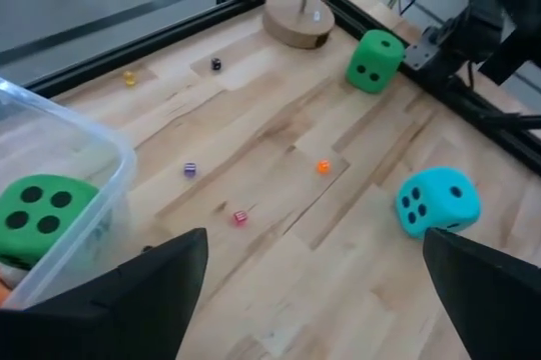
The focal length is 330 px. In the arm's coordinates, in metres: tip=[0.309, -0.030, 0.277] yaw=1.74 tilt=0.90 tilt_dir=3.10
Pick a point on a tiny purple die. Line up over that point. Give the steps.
Tiny purple die: at (189, 166)
Spot straight below the gripper: (232, 328)
Error right in the picture: about -0.074 m
Error up in the picture: about 0.193 m
Picture right, in the arm's axes = (cos(yaw), sin(yaw)) = (cos(1.74), sin(1.74)) = (-0.168, 0.986)
Picture up, in the arm's axes = (-sin(yaw), cos(yaw)) = (-0.986, -0.168)
Move = error right * picture right + error up * picture up = -0.074 * (-0.168, 0.986) + 0.193 * (-0.986, -0.168) = (-0.178, -0.105) m
New position = tip + move = (0.309, -0.030) + (-0.178, -0.105) = (0.131, -0.135) m
Length of the move = sqrt((-0.178)^2 + (-0.105)^2) = 0.207 m
Already lined up (within 0.02 m)? 0.207 >= 0.02, so no
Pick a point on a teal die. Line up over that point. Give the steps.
Teal die: at (437, 199)
Spot straight below the gripper: (232, 328)
Error right in the picture: about 0.244 m
Error up in the picture: about 0.152 m
Picture right, in the arm's axes = (cos(yaw), sin(yaw)) = (cos(1.74), sin(1.74)) = (-0.168, 0.986)
Picture up, in the arm's axes = (-sin(yaw), cos(yaw)) = (-0.986, -0.168)
Move = error right * picture right + error up * picture up = 0.244 * (-0.168, 0.986) + 0.152 * (-0.986, -0.168) = (-0.191, 0.215) m
New position = tip + move = (0.309, -0.030) + (-0.191, 0.215) = (0.118, 0.185) m
Length of the move = sqrt((-0.191)^2 + 0.215^2) = 0.288 m
Already lined up (within 0.02 m)? 0.288 >= 0.02, so no
